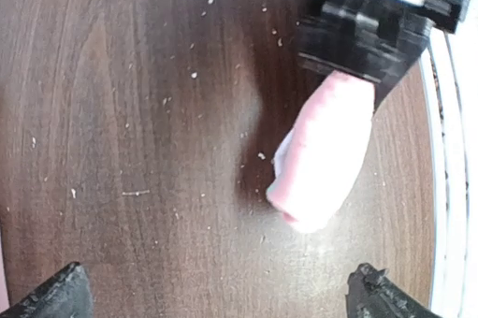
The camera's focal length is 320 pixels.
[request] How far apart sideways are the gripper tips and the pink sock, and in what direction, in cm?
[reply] 5.2 to the right
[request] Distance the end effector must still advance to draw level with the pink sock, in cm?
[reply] 7.4
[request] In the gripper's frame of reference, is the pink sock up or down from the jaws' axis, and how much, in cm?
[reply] 0.4 up
